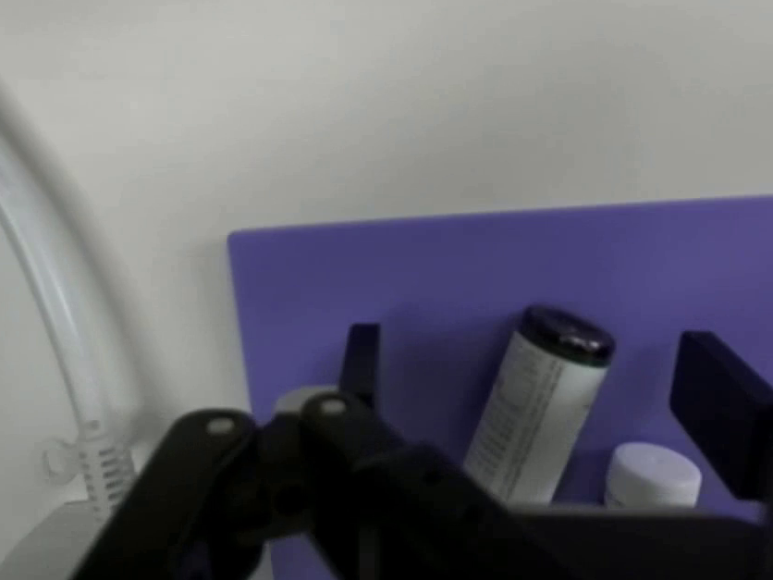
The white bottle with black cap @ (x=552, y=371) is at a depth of 160 mm.
